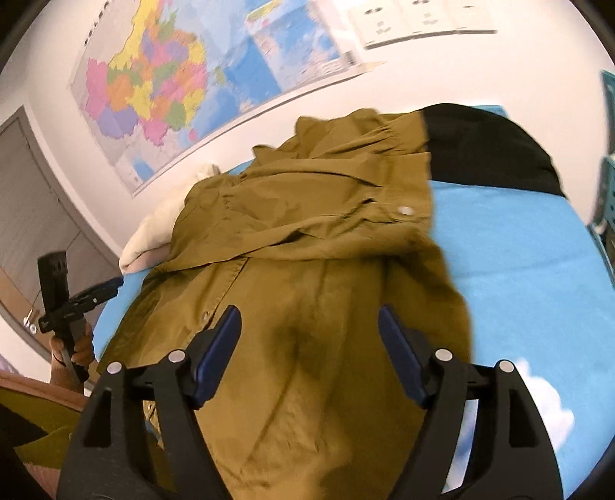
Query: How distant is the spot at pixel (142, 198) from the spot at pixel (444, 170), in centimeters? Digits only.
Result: 93.5
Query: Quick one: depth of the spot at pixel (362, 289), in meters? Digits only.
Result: 0.182
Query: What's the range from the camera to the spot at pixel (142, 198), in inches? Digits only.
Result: 28.8
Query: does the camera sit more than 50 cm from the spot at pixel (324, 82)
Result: No
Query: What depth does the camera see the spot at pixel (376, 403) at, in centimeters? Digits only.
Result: 11.5
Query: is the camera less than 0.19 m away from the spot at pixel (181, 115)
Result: No
